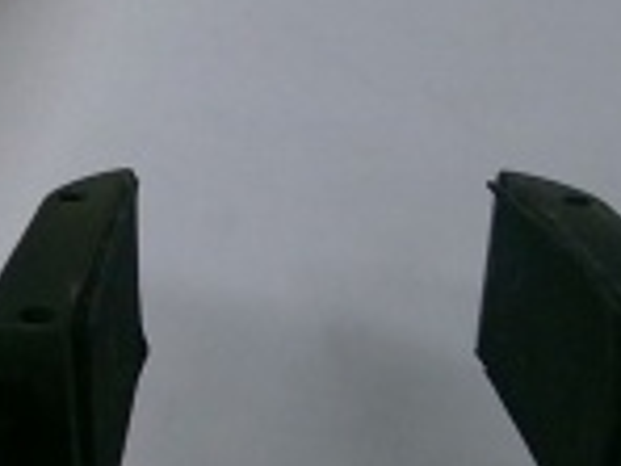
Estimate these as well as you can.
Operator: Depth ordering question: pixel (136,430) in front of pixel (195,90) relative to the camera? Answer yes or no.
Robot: Yes
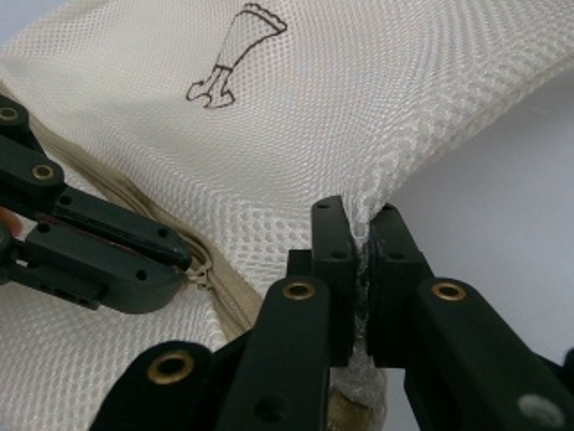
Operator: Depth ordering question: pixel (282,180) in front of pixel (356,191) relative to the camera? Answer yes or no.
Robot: No
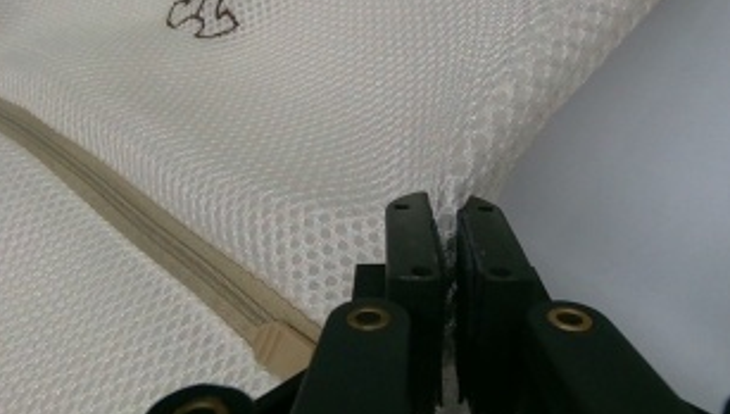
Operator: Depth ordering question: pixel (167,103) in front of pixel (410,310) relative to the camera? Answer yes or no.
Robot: No
